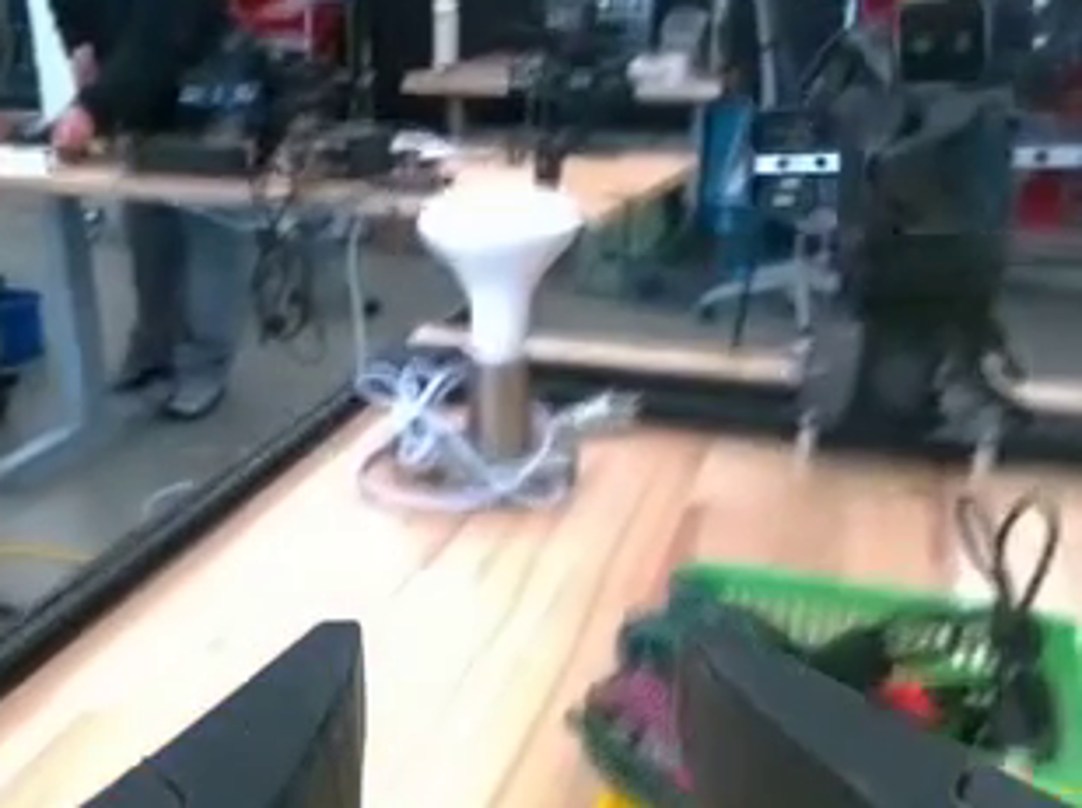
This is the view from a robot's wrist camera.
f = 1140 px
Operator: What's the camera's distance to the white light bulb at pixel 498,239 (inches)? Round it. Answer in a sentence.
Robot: From the lens, the white light bulb at pixel 498,239 is about 25in away.
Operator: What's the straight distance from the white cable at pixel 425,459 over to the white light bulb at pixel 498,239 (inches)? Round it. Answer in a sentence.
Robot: The 3D distance between the white cable at pixel 425,459 and the white light bulb at pixel 498,239 comes to 5in.
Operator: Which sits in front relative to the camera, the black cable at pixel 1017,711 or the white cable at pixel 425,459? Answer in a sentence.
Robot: Depth-wise, of the black cable at pixel 1017,711 and the white cable at pixel 425,459, the nearer is the black cable.
